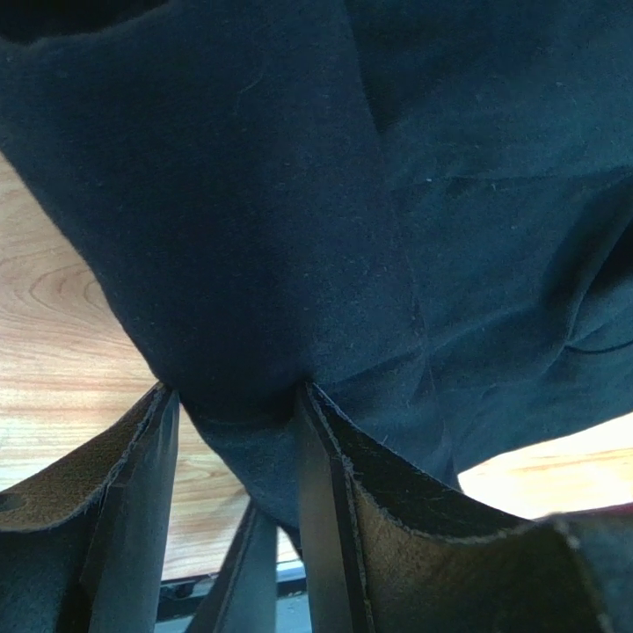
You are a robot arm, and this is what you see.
[INFO] L/R of the black cloth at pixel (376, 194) w.r.t. gripper: right
[INFO] camera-to-black cloth distance: 5.5 inches
